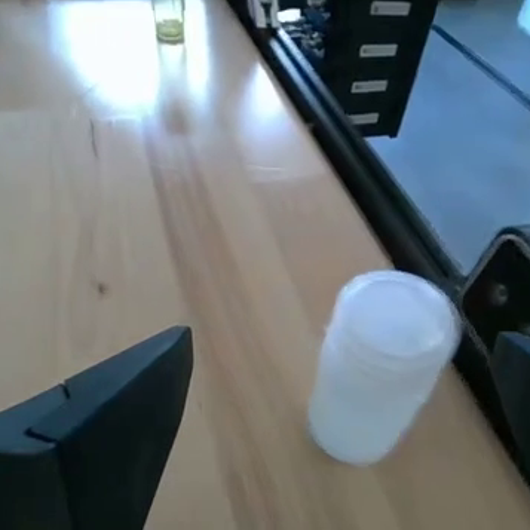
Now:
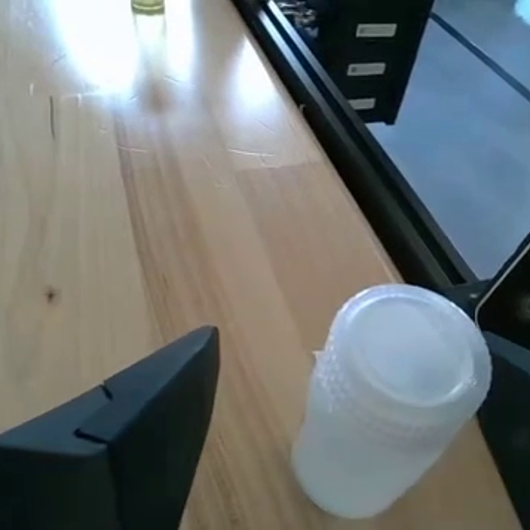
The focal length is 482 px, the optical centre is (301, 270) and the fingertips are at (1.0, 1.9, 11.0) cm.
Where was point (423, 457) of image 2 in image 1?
[412, 397]
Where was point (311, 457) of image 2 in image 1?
[322, 412]
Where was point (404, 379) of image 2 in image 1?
[392, 337]
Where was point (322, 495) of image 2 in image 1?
[333, 443]
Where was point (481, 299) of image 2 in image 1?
[463, 287]
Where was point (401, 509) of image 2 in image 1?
[401, 454]
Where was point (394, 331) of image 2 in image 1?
[384, 304]
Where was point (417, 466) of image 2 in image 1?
[410, 407]
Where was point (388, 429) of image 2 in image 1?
[381, 374]
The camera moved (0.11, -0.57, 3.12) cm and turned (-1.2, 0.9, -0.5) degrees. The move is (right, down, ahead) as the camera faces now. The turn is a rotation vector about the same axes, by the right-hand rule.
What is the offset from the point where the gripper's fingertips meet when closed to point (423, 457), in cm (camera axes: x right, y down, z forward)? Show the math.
Match in image 1: (412, 397)
Lens distortion: small
Corrected for the turn = (412, 397) rotated by (1.2, -0.9, 0.5) degrees = (402, 387)
Parallax in y = 387 - 457 = -70 px
Pixels from centre = 387 - 270 = 117 px
Depth = (focal length × move down - pixels from centre × move ahead) / parallax = (482 × (-0.57) - 117 × 3.12) / (-70) = (-274.74 - 365.04) / (-70) = -639.78 / (-70) = 9.1 cm
Right of the camera = (x - centre x) × depth / focal length = (423 - 301) × 9.1 / 482 = 2.3 cm
Down from the camera = (y - centre y) × depth / focal length = (457 - 270) × 9.1 / 482 = 3.5 cm
From the fingertips = (right, down, depth) - fingertips = (2.3, 3.5, 9.1) - (1.0, 1.9, 11.0) = (1.3, 1.6, -1.9) cm
Between the fingers? yes
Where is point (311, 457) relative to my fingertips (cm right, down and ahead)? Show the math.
Match in image 1: (322, 412)
Lens distortion: small
Corrected for the turn = (322, 412) rotated by (1.2, -0.9, 0.5) degrees = (313, 401)
Parallax in y = 401 - 457 = -56 px
Pixels from centre = 401 - 270 = 131 px
Depth = (focal length × move down - pixels from centre × move ahead) / parallax = (482 × (-0.57) - 131 × 3.12) / (-56) = (-274.74 - 408.72) / (-56) = -683.46 / (-56) = 12.2 cm
Right of the camera = (x - centre x) × depth / focal length = (311 - 301) × 12.2 / 482 = 0.3 cm
Down from the camera = (y - centre y) × depth / focal length = (457 - 270) × 12.2 / 482 = 4.7 cm
From the fingertips = (right, down, depth) - fingertips = (0.3, 4.7, 12.2) - (1.0, 1.9, 11.0) = (-0.7, 2.8, 1.2) cm
Between the fingers? no
